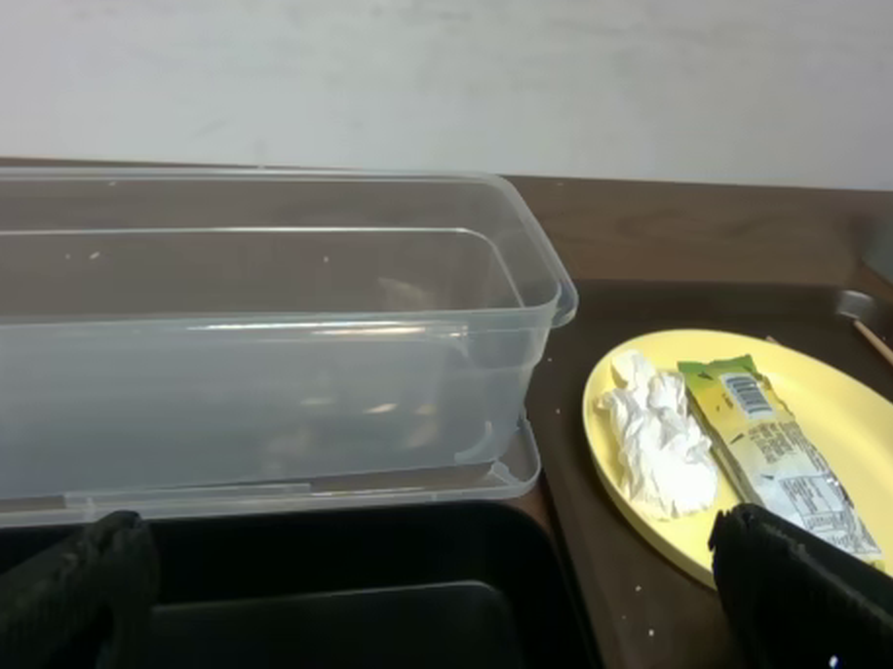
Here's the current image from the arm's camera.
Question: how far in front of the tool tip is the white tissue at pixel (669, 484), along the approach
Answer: 15.1 cm.

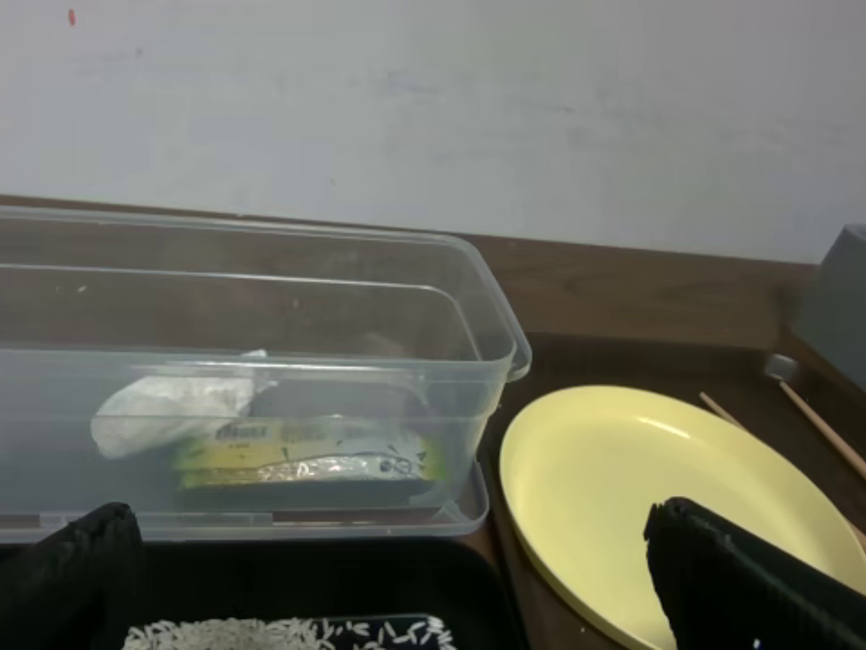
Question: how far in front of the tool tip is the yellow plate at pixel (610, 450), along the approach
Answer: 21.6 cm.

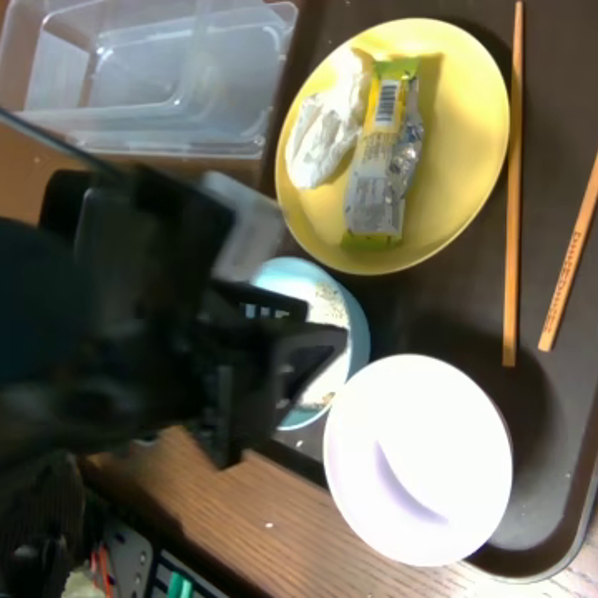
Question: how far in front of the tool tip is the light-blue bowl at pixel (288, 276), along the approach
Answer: 29.8 cm.

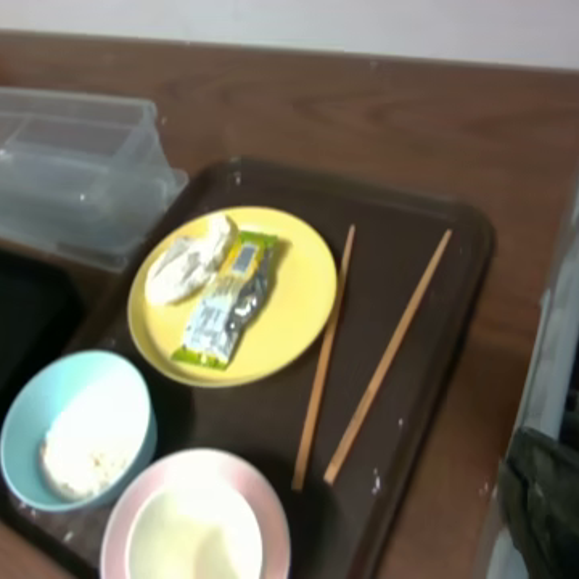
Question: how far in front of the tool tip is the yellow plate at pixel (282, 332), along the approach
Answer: 30.5 cm.

